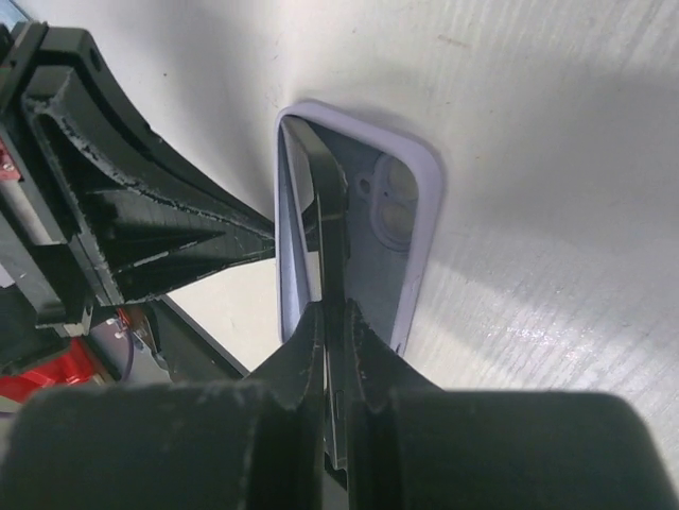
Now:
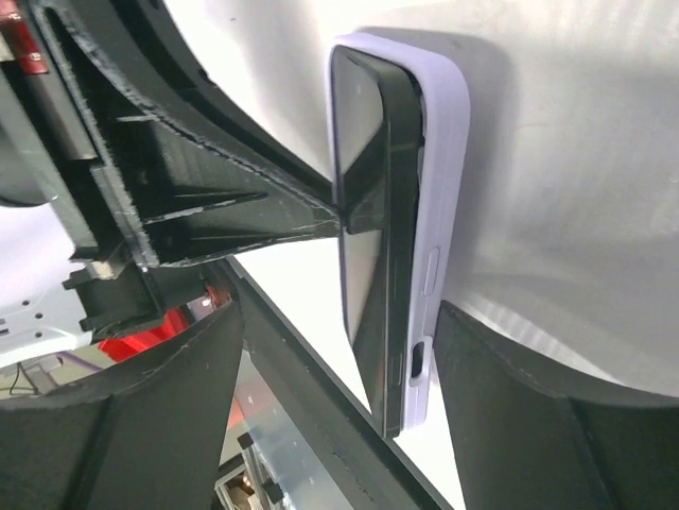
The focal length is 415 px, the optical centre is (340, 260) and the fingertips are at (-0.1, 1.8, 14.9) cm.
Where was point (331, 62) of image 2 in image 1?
[279, 130]
